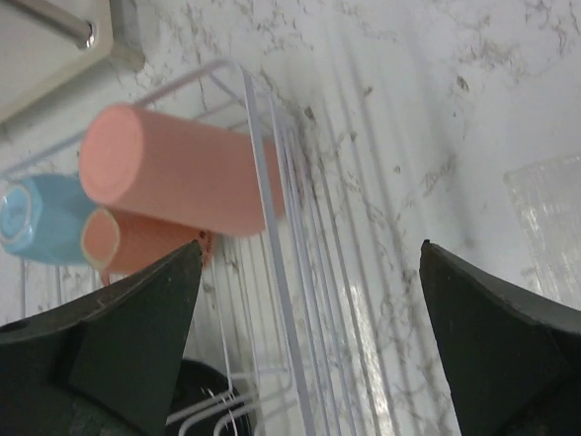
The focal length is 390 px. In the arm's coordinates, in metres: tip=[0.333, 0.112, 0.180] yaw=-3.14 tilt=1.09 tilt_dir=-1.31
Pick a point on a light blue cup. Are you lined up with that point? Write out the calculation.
Light blue cup: at (44, 208)
Where the gripper would land, going straight down: (405, 259)
Gap right in the image ≈ -0.234 m
Gap up in the image ≈ 0.037 m
Image right, in the arm's axes = (cos(yaw), sin(yaw)) = (cos(-3.14), sin(-3.14)) = (-1.000, -0.002)
Image up, in the arm's axes = (-sin(yaw), cos(yaw)) = (0.002, -1.000)
Move = gap right × image right + gap up × image up = -0.234 × (-1.000, -0.002) + 0.037 × (0.002, -1.000) = (0.234, -0.037) m
Goal = tip + move = (0.333, 0.112) + (0.234, -0.037) = (0.567, 0.075) m
Distance to move = √(0.234² + (-0.037)²) = 0.237 m
Lined up (within 0.02 m)? 0.237 ≥ 0.02, so no
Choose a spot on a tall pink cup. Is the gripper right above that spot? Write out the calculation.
Tall pink cup: at (148, 163)
Where the gripper would land, going straight down: (405, 259)
Gap right in the image ≈ -0.103 m
Gap up in the image ≈ 0.050 m
Image right, in the arm's axes = (cos(yaw), sin(yaw)) = (cos(-3.14), sin(-3.14)) = (-1.000, -0.002)
Image up, in the arm's axes = (-sin(yaw), cos(yaw)) = (0.002, -1.000)
Move = gap right × image right + gap up × image up = -0.103 × (-1.000, -0.002) + 0.050 × (0.002, -1.000) = (0.103, -0.050) m
Goal = tip + move = (0.333, 0.112) + (0.103, -0.050) = (0.436, 0.062) m
Distance to move = √(0.103² + (-0.050)²) = 0.114 m
Lined up (within 0.02 m)? 0.114 ≥ 0.02, so no
